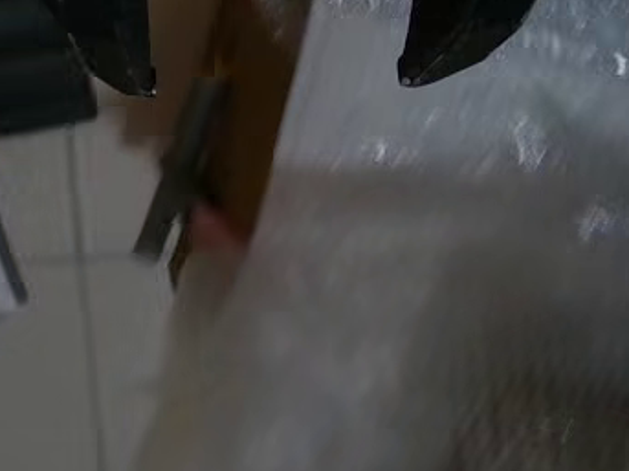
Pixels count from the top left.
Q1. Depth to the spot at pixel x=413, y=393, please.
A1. 415 mm

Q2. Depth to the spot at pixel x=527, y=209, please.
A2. 451 mm

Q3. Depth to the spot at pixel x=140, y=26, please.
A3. 90 mm

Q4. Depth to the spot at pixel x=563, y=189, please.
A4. 452 mm

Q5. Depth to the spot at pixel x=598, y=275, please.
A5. 435 mm

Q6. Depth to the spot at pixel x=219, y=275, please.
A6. 449 mm

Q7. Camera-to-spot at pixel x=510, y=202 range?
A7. 454 mm

